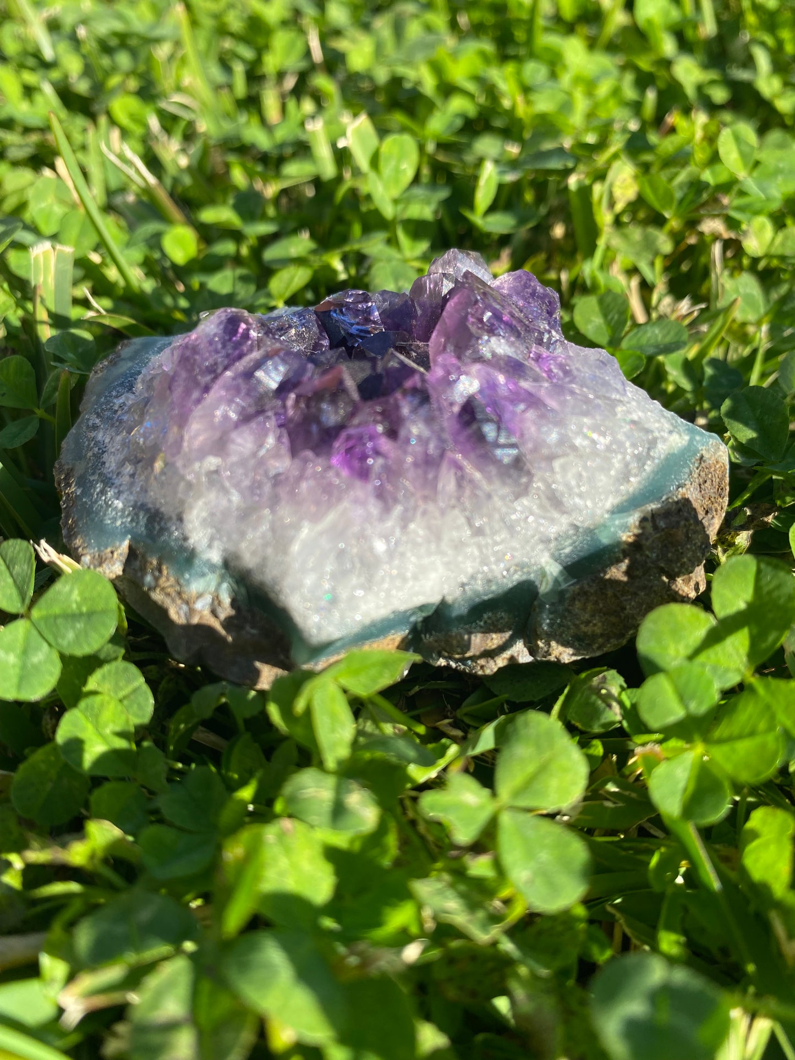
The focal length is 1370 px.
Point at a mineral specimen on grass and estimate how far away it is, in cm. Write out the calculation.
Pixel: (387, 483)
Opposite edges: (58, 473), (726, 483)
Size in pixels = sqrt((726 - 58)**2 + (483 - 473)**2) = 668 px
Physical size ~ 9.0 cm
Distance from the camera = focal length * physical size / size in pixels = 1370 * 9.0 / 668 = 18.5 cm
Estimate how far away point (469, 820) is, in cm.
16.0
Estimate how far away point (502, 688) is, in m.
0.196
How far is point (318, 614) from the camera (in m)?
0.175
